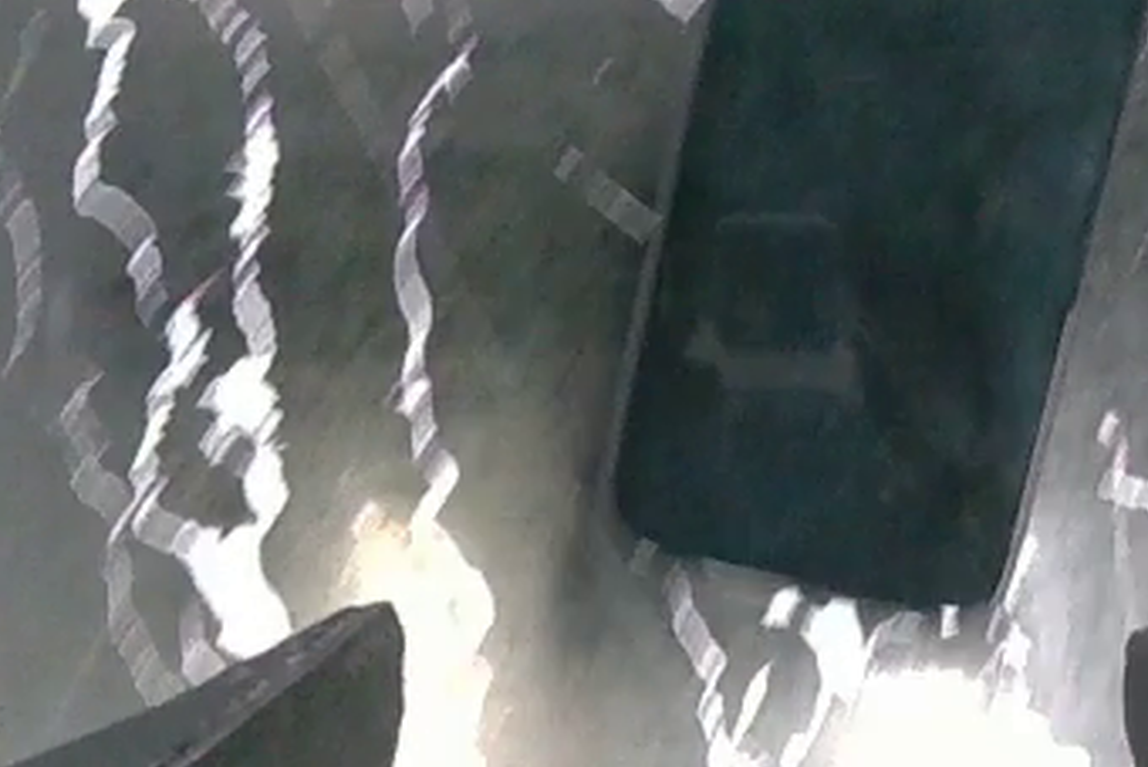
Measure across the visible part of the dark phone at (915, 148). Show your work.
Physical size ≈ 7.1 cm
Edge pixels: (691, 94), (1101, 193)
Size in the image = sqrt((1101 - 691)^2 + (193 - 94)^2) = 422 px
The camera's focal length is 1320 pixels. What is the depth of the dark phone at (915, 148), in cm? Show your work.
Distance = focal length * physical size / size in the image = 1320 * 7.1 / 422 = 22.2 cm
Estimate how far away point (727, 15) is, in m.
0.217
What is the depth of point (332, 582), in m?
0.226
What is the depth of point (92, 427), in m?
0.222
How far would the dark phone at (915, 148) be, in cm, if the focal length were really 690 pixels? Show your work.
Distance = focal length * physical size / size in the image = 690 * 7.1 / 422 = 11.6 cm
